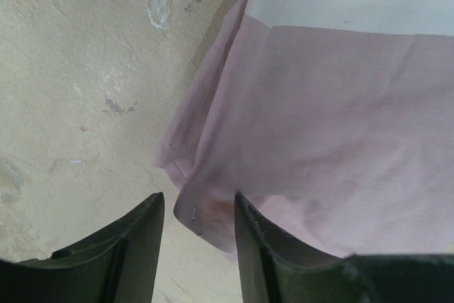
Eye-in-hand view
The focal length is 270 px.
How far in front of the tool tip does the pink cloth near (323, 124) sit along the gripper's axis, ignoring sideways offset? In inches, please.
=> 0.9 in.
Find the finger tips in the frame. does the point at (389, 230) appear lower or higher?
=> Lower.
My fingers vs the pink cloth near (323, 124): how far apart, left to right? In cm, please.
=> Right 6.4 cm.
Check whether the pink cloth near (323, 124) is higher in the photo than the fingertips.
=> Yes.
